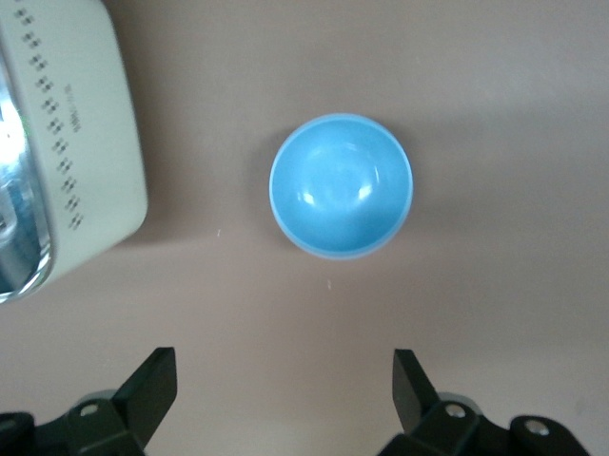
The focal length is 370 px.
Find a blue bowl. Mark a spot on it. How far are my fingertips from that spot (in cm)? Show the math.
Where the fingertips would meet: at (284, 371), depth ≈ 16.4 cm
Blue bowl: at (341, 175), depth ≈ 37.6 cm
Forward = object depth - fingertip depth = 37.6 - 16.4 = 21.2 cm
Right of the fingertips ≈ 4.5 cm
Down from the fingertips ≈ -12.0 cm
Straight-line distance = √(forward² + right² + down²) = √(21.2² + 4.5² + (-12.0)²) = 24.8 cm
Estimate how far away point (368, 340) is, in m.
0.448
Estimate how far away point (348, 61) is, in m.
0.367
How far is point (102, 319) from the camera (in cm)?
43.8
